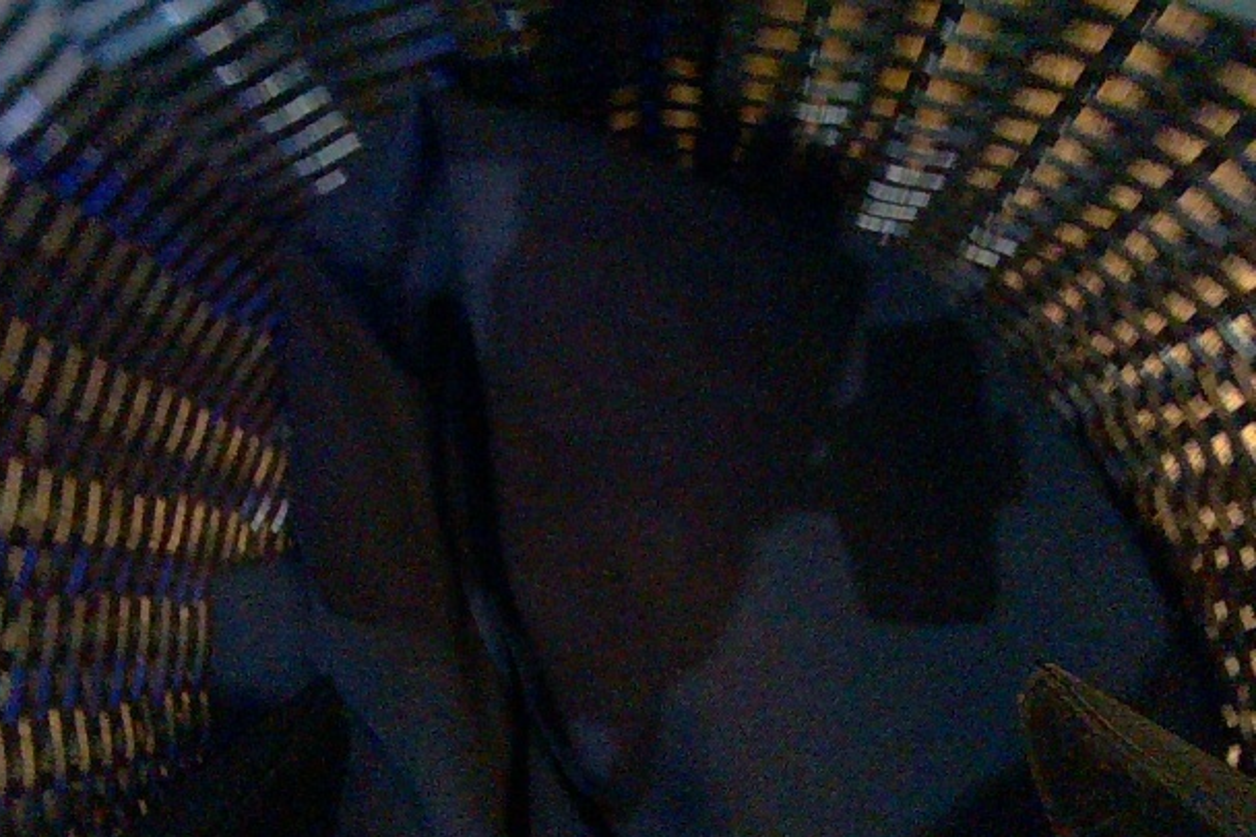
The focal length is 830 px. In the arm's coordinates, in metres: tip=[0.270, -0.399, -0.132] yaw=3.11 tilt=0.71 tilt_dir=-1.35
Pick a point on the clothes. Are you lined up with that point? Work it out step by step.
Clothes: at (637, 457)
Going straight down, the gripper lands at: (707, 665)
Gap right in the image: about -0.017 m
Gap up in the image: about 0.050 m
Image right, in the arm's axes = (cos(yaw), sin(yaw)) = (cos(3.11), sin(3.11)) = (-1.000, 0.032)
Image up, in the arm's axes = (-sin(yaw), cos(yaw)) = (-0.032, -1.000)
Move = gap right * image right + gap up * image up = -0.017 * (-1.000, 0.032) + 0.050 * (-0.032, -1.000) = (0.015, -0.051) m
Goal = tip + move = (0.270, -0.399) + (0.015, -0.051) = (0.285, -0.450) m
Distance to move = sqrt(0.015^2 + (-0.051)^2) = 0.053 m
Lined up (within 0.02 m)? 0.053 >= 0.02, so no
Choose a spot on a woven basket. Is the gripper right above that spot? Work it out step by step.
Woven basket: at (79, 519)
Going straight down, the gripper lands at: (707, 665)
Gap right in the image: about -0.159 m
Gap up in the image: about 0.033 m
Image right, in the arm's axes = (cos(yaw), sin(yaw)) = (cos(3.11), sin(3.11)) = (-1.000, 0.032)
Image up, in the arm's axes = (-sin(yaw), cos(yaw)) = (-0.032, -1.000)
Move = gap right * image right + gap up * image up = -0.159 * (-1.000, 0.032) + 0.033 * (-0.032, -1.000) = (0.158, -0.038) m
Goal = tip + move = (0.270, -0.399) + (0.158, -0.038) = (0.428, -0.437) m
Distance to move = sqrt(0.158^2 + (-0.038)^2) = 0.163 m
Lined up (within 0.02 m)? 0.163 >= 0.02, so no
